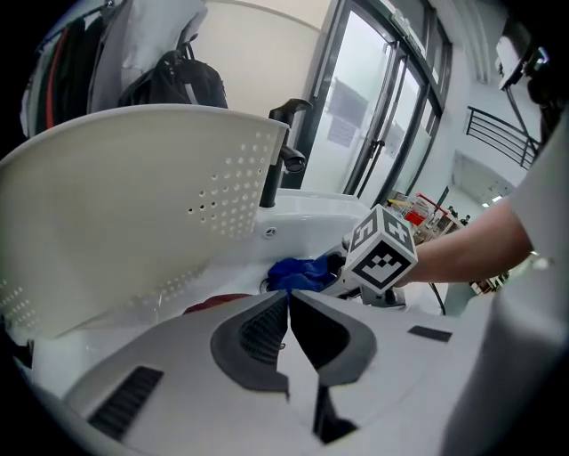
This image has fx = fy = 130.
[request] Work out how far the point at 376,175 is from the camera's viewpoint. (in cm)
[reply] I'd estimate 152.7 cm.
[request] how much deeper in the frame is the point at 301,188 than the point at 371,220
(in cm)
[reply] 111.5 cm farther.
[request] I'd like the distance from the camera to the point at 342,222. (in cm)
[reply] That's 33.7 cm.
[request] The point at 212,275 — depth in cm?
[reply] Its depth is about 23.5 cm.
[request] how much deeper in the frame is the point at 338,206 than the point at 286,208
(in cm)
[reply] It's 8.4 cm deeper.
